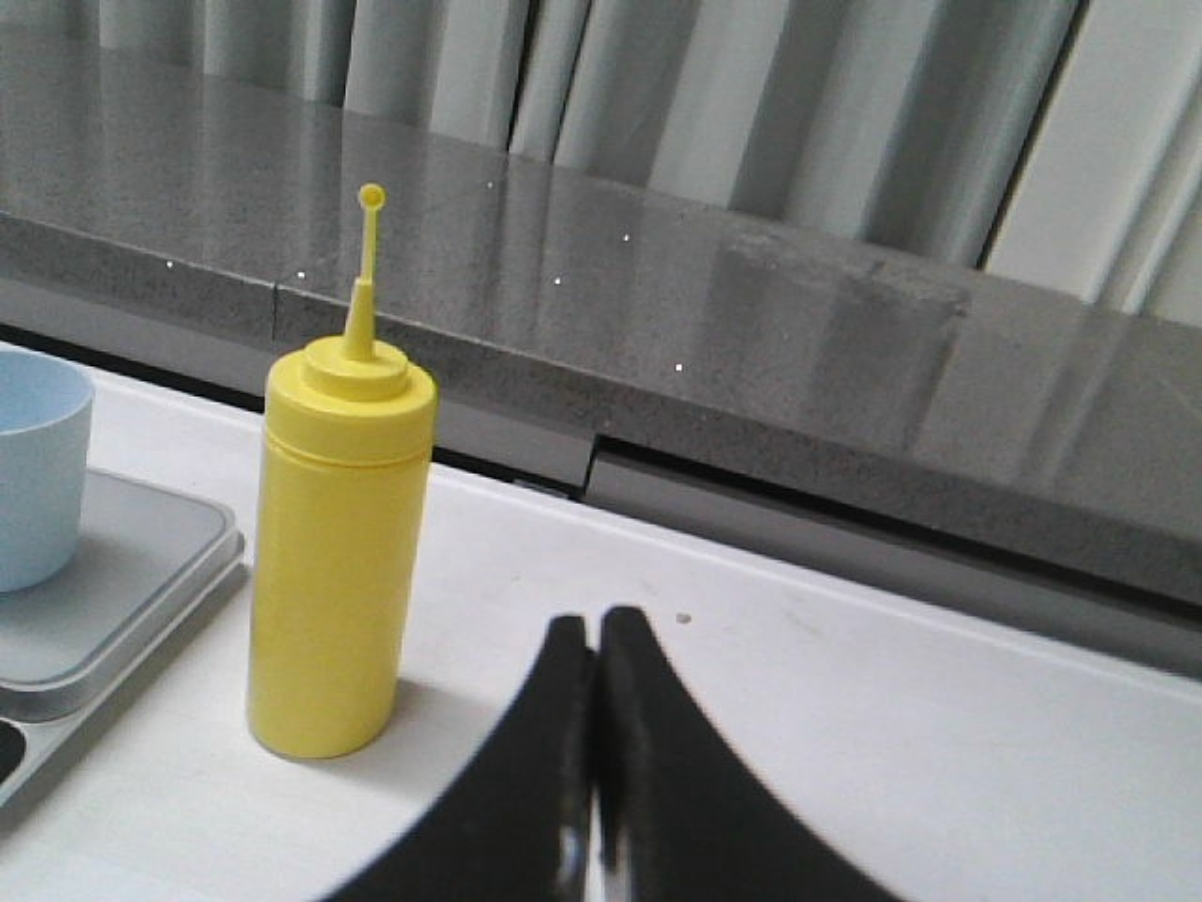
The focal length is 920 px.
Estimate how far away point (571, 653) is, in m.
0.099
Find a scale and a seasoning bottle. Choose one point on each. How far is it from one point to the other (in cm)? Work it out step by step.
Scale: pixel (156, 559), depth ≈ 42.0 cm
Seasoning bottle: pixel (348, 421), depth ≈ 32.3 cm
Gap in the image plane ≈ 12.7 cm
Depth gap = 42.0 − 32.3 = 9.7 cm
Total distance = √(gap in the image plane² + depth gap²) = √(12.7² + 9.7²) = 16.0 cm
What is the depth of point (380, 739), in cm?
40.3
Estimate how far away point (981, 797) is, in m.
0.451
